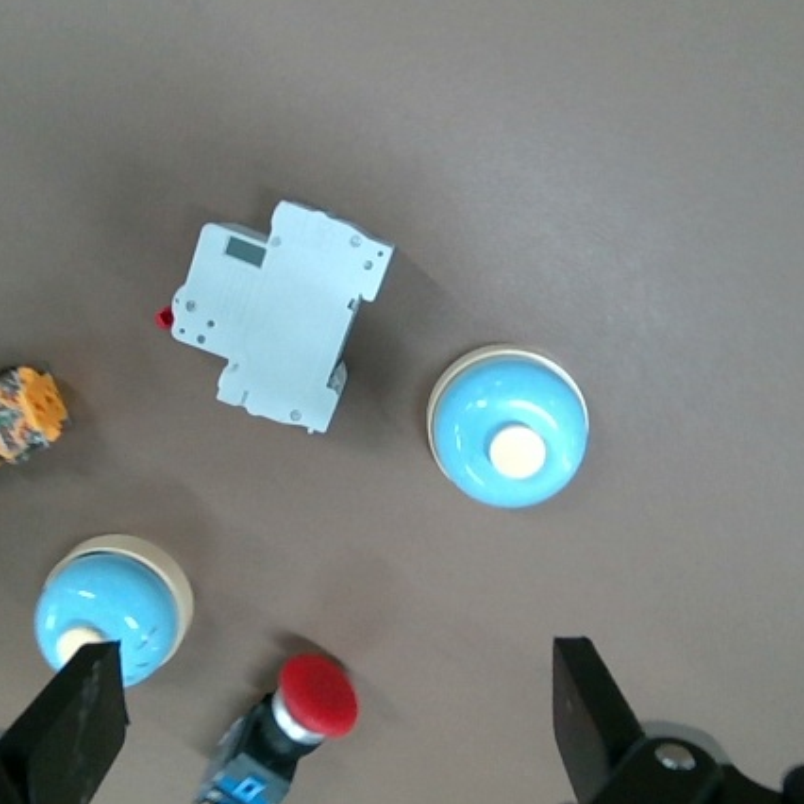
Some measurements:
I want to touch the red pushbutton at [282, 733]. How should I move, in my own frame? Reply in plain English.
Shift 0.03 m to the left, 0.10 m down and 0.13 m forward.
